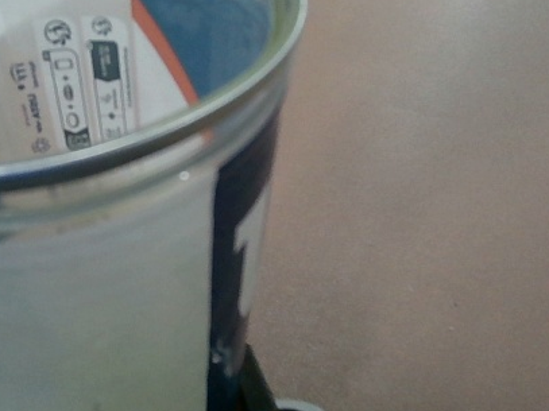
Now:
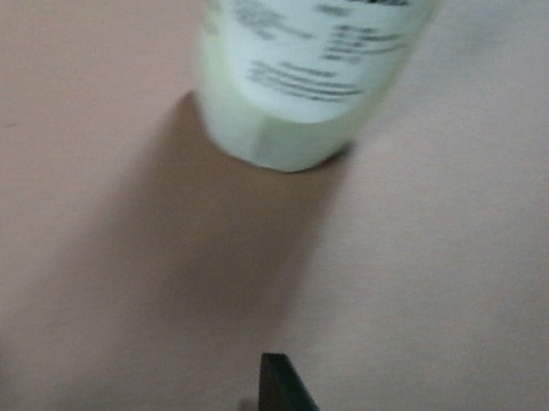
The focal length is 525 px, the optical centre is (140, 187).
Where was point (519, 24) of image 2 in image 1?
[392, 325]
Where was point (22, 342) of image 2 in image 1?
out of view
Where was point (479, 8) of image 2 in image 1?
[350, 307]
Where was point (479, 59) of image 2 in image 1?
[349, 390]
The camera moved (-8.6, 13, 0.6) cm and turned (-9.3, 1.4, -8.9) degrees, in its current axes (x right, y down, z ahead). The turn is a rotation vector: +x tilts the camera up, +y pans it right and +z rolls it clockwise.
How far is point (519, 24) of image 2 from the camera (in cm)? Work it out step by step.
In image 1: (392, 325)
Lens distortion: small
With the camera's turn undone = (392, 325) rotated by (9.3, -1.4, 8.9) degrees = (352, 271)
Disparity in y = 271 - 24 = 247 px
Pixels from centre = 271 - 187 = 84 px
Depth = (focal length * move down - pixels from centre * move ahead) / disparity = (525 * 13 - 84 * 0.6) / 247 = (6825 - 50.4) / 247 = 6774.6 / 247 = 27.4 cm
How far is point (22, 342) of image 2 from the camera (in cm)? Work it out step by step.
In image 1: out of view, so can't triangulate
Depth by eye: about 15.9 cm
